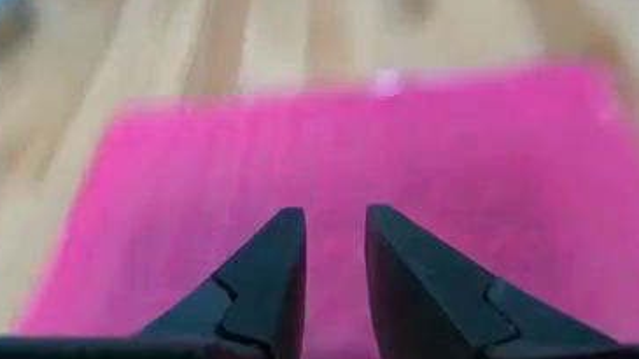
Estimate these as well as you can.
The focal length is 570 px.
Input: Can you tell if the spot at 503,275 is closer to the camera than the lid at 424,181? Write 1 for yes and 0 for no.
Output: 1
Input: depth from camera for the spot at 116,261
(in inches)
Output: about 10.4 inches
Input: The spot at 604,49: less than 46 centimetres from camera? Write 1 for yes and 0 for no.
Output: 1
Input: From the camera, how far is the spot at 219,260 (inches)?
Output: about 10.1 inches
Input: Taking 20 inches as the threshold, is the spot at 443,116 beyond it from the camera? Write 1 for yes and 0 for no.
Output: 0
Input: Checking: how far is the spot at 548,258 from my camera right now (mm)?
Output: about 229 millimetres
